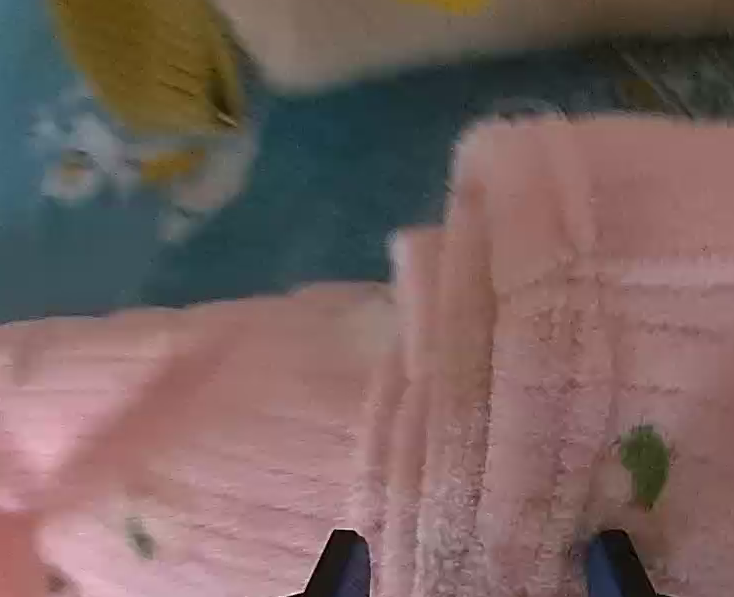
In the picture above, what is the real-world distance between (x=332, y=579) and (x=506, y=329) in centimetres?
5.5

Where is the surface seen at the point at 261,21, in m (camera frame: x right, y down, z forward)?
(-0.030, -0.075, 0.153)

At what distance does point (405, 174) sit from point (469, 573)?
0.14 meters

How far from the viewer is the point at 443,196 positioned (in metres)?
0.21

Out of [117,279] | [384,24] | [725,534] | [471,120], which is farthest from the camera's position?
[117,279]

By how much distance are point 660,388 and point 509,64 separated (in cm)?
13.4

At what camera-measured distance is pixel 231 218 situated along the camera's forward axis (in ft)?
0.86

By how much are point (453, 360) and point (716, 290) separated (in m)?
0.05

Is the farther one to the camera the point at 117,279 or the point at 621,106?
the point at 117,279

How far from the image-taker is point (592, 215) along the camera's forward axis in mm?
109

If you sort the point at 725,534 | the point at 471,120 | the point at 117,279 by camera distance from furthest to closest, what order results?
the point at 117,279
the point at 471,120
the point at 725,534

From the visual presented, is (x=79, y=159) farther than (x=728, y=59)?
Yes

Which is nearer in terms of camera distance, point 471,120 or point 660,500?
point 660,500

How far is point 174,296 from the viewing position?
284mm

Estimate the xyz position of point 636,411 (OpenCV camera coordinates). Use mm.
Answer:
(48, 20, 101)

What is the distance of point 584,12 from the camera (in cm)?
13.9

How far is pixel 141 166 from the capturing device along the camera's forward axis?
0.30 metres

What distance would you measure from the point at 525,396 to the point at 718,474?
39 millimetres

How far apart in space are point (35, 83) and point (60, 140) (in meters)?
0.07

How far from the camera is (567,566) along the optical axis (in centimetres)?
10.4

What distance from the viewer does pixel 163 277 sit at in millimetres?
289

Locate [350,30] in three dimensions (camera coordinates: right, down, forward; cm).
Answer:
(-0.6, -6.9, 14.7)

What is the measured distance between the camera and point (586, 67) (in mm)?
180
